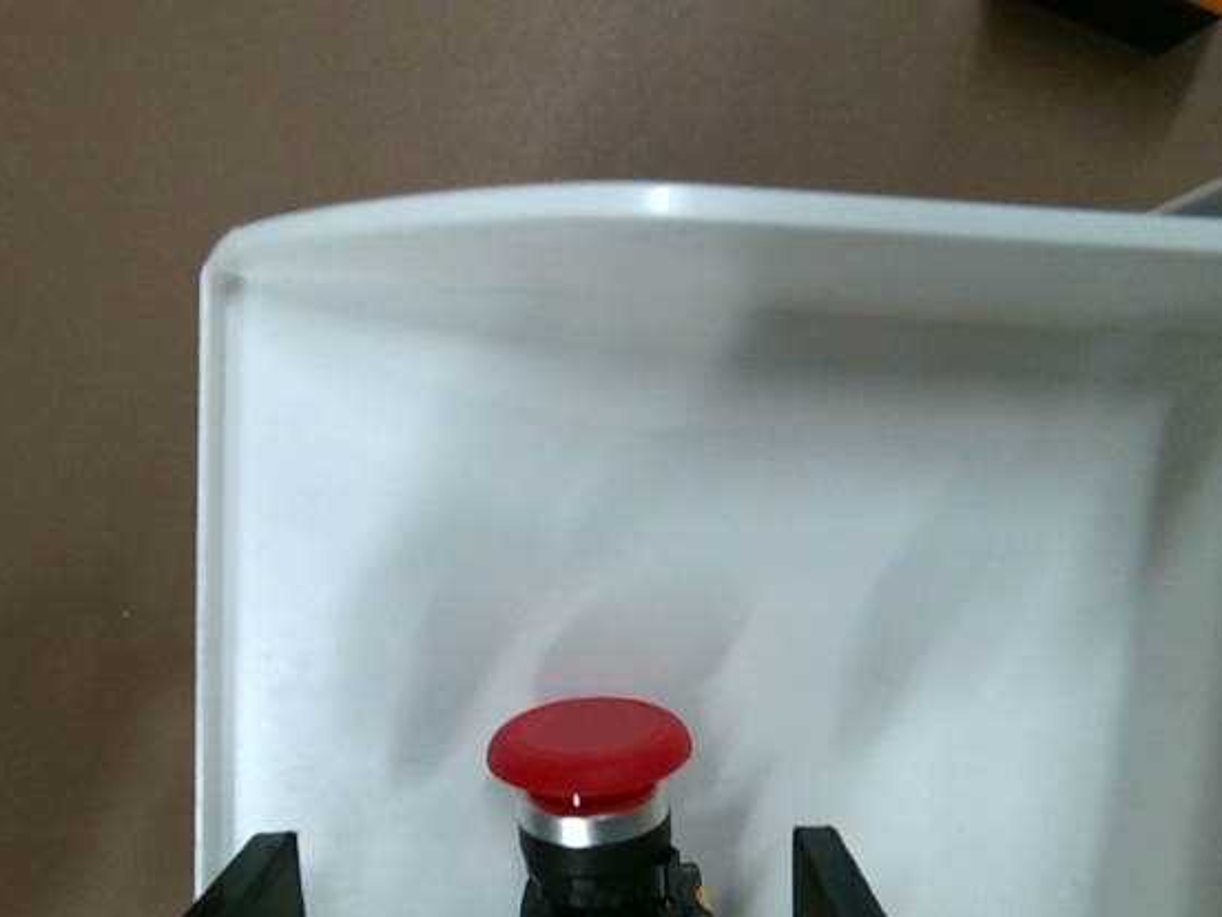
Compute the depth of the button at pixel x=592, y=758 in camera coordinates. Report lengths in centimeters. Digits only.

16.4

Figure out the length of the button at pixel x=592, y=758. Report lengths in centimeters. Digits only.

4.1

